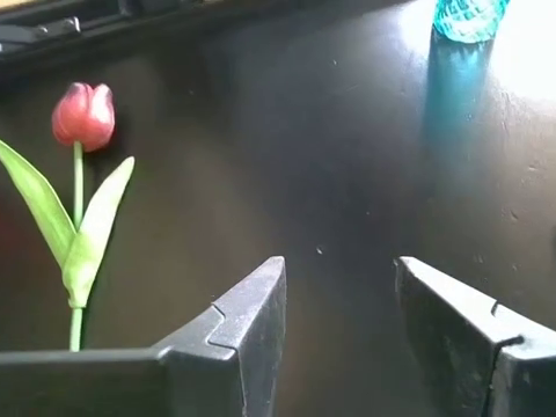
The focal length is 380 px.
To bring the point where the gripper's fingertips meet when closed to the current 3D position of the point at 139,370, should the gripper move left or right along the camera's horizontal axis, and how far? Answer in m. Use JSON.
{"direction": "left", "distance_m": 0.034}

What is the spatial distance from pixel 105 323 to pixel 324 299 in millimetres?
118

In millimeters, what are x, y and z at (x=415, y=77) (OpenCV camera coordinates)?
(104, -100, 276)

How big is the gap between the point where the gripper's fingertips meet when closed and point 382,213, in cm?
12.3

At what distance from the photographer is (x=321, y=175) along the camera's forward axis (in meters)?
0.241

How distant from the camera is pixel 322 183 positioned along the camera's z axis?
0.780 ft

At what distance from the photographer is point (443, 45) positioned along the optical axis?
29.0cm

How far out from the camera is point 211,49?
317mm

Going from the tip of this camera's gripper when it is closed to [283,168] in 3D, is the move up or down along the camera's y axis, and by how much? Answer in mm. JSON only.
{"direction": "up", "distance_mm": 44}

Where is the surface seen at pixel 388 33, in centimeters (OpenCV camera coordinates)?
(9.2, -14.6, 30.4)

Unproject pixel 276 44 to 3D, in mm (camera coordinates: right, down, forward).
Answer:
(-1, -135, 311)

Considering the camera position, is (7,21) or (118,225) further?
(7,21)

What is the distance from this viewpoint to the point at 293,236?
22.2cm

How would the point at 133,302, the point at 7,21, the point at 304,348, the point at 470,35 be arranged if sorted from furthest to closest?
1. the point at 7,21
2. the point at 470,35
3. the point at 133,302
4. the point at 304,348

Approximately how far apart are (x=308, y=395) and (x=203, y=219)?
11.7 cm

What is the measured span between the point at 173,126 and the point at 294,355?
17.9 cm

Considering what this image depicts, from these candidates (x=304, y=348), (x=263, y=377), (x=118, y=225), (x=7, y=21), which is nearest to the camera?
(x=263, y=377)

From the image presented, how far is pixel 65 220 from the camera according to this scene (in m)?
0.228

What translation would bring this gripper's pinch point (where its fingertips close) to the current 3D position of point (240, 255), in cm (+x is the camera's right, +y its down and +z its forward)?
(-4.2, 0.9, 11.3)

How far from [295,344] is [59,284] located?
0.140 meters

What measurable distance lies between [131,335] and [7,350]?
65 millimetres

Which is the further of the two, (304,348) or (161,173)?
(161,173)

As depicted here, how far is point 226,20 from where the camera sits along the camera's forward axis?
328 millimetres

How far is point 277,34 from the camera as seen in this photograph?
31.8cm

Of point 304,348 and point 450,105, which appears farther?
point 450,105

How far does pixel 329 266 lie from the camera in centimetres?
20.9

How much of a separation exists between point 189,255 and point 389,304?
0.116 meters
